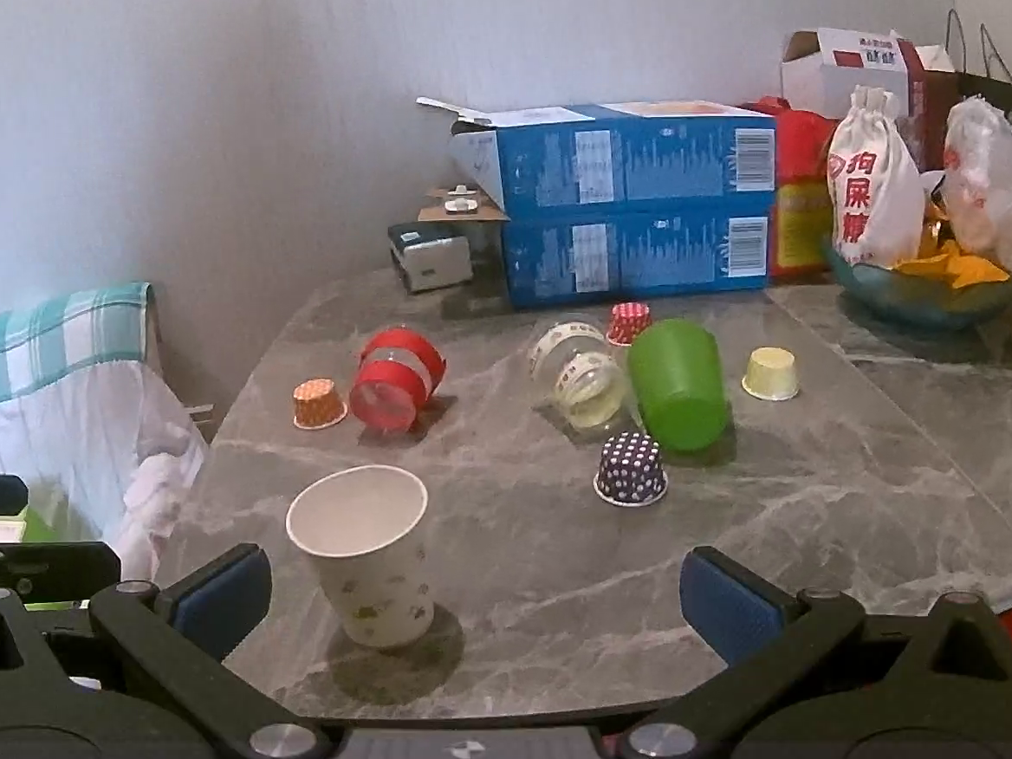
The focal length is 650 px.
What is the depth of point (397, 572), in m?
0.298
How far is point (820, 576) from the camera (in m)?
0.322
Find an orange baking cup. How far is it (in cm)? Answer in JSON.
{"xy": [318, 404], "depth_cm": 54.4}
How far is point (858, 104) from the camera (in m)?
0.549
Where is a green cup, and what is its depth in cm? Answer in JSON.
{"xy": [674, 361], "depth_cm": 44.5}
